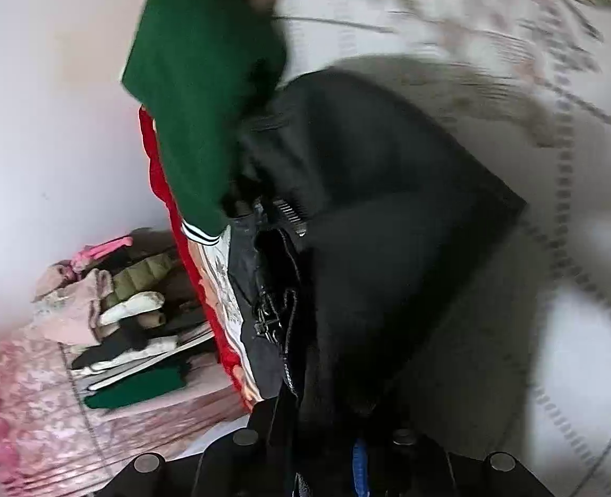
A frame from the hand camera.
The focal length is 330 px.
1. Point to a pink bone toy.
not visible
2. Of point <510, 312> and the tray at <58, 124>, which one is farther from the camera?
can't see any tray
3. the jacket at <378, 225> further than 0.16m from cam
nope
